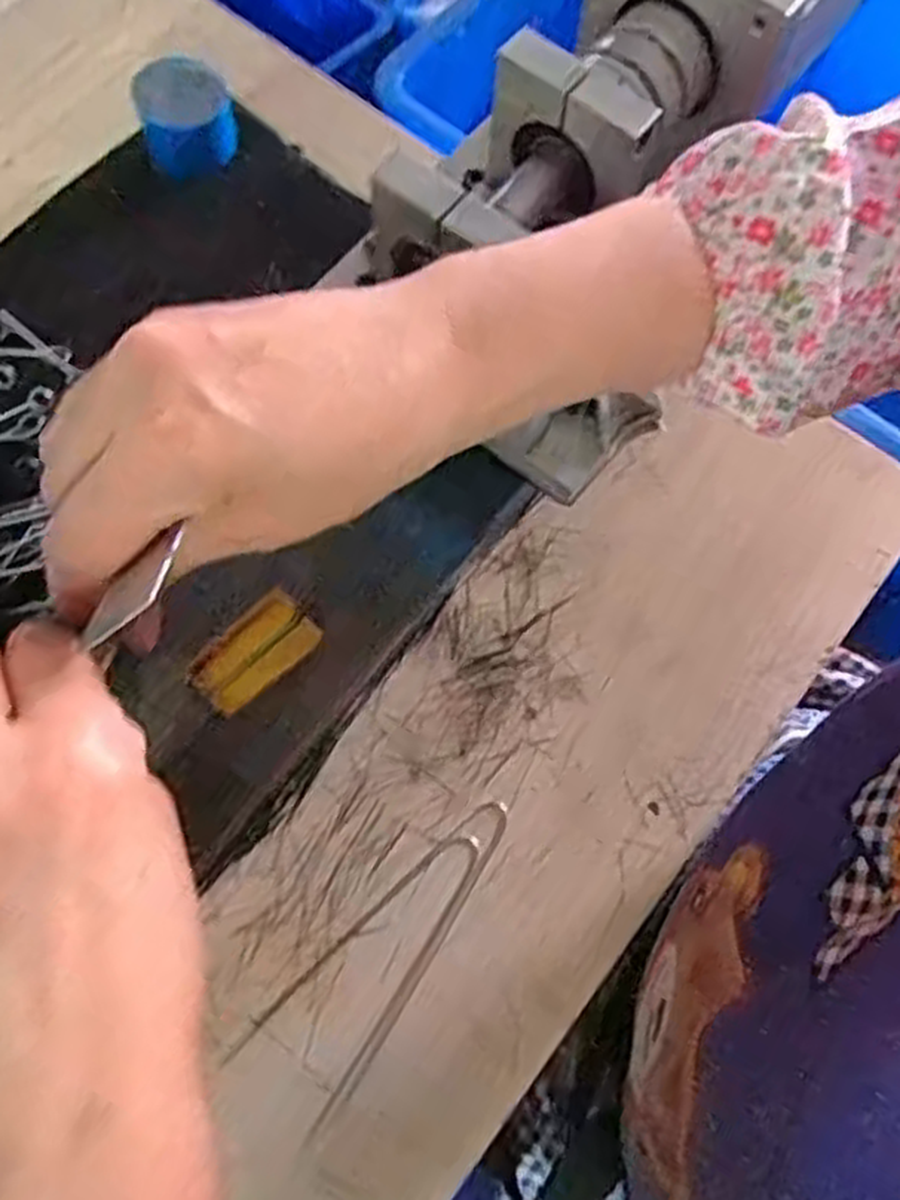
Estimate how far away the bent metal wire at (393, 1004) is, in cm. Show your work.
Edge pixels: (504, 804), (305, 1145)
Real size ~ 17.0 cm
Size in the image = sqrt((504 - 305)**2 + (1145 - 804)**2) = 395 px
Focal length ~ 920 px
Depth = focal length * real size / size in the image = 920 * 17.0 / 395 = 39.6 cm
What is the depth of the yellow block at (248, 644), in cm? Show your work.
Edge pixels: (202, 697), (302, 609)
Real size ~ 5.5 cm
Size in the image = sqrt((302 - 202)**2 + (697 - 609)**2) = 133 px
Depth = focal length * real size / size in the image = 920 * 5.5 / 133 = 38.0 cm
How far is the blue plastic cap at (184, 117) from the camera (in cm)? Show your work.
Edge pixels: (184, 55), (184, 179)
Real size ~ 6.8 cm
Size in the image = 179 - 55 = 124 px
Depth = focal length * real size / size in the image = 920 * 6.8 / 124 = 50.5 cm
